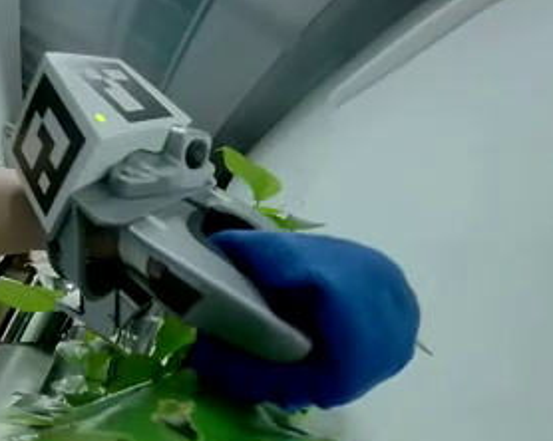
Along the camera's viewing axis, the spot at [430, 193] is 30 inches out.
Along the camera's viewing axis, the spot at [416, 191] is 32 inches out.
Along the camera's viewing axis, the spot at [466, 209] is 25 inches out.
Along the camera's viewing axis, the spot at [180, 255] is 5 inches out.
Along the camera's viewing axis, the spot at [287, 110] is 99 inches out.
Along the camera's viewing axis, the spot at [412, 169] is 34 inches out.
